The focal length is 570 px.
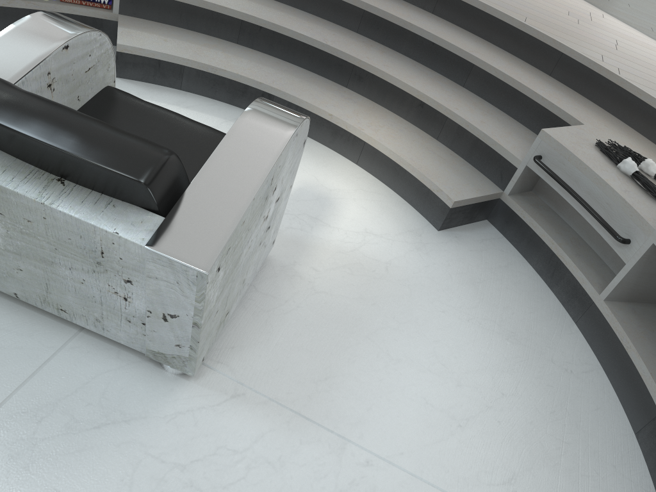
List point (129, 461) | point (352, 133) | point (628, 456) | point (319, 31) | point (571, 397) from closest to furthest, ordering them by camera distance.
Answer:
1. point (129, 461)
2. point (628, 456)
3. point (571, 397)
4. point (352, 133)
5. point (319, 31)

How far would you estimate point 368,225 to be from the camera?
2441mm

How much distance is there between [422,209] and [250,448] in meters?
1.44

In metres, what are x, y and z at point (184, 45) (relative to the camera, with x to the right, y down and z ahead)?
(-0.72, -0.92, 2.84)

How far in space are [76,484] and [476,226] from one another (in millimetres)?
1976

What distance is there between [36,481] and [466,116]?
2.28m

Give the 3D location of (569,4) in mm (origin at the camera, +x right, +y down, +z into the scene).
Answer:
(1645, -1529, 3873)

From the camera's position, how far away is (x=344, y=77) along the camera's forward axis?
301 cm

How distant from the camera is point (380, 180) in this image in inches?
108

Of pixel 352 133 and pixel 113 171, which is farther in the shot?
pixel 352 133

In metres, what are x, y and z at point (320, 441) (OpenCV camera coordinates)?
(-0.02, 0.59, 1.59)

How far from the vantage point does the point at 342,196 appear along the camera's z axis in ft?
8.35

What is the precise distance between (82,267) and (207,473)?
60 centimetres

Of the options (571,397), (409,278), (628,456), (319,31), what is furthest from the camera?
(319,31)

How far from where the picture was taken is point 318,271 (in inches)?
83.6

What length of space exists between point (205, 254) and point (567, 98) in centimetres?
231

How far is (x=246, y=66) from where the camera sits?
2.87 metres

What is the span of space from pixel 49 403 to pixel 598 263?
2.12 metres

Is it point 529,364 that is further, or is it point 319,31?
point 319,31

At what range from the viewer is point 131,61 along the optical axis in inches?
107

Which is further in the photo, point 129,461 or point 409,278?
point 409,278

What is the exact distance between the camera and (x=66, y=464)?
1.35 metres

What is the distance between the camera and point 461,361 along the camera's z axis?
199cm
